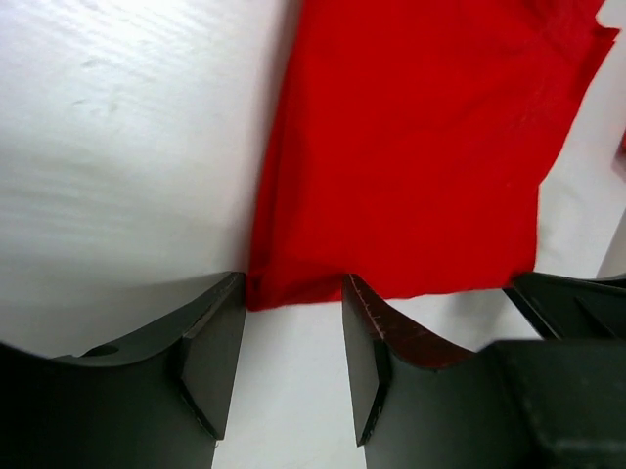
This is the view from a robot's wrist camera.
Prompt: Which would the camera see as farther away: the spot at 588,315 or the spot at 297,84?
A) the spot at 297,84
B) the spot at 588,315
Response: B) the spot at 588,315

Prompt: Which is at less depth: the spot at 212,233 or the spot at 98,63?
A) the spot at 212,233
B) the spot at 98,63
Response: B) the spot at 98,63

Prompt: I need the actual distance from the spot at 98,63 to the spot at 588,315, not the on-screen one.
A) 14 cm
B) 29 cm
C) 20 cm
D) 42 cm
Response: B) 29 cm

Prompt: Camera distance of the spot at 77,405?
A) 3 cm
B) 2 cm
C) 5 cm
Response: C) 5 cm

